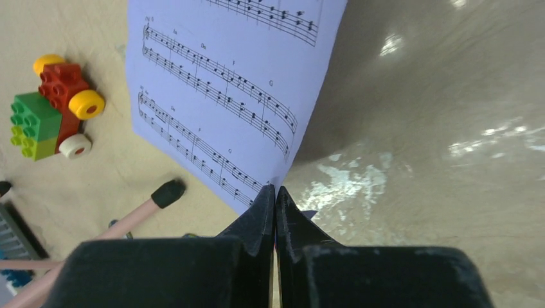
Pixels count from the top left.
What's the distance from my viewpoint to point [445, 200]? 17.1 centimeters.
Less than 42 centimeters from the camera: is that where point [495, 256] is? Yes.
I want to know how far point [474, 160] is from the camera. 15.6 centimeters.
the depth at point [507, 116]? 14.3 centimeters.
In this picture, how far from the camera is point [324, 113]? 18.2 centimeters.
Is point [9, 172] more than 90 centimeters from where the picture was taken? No.
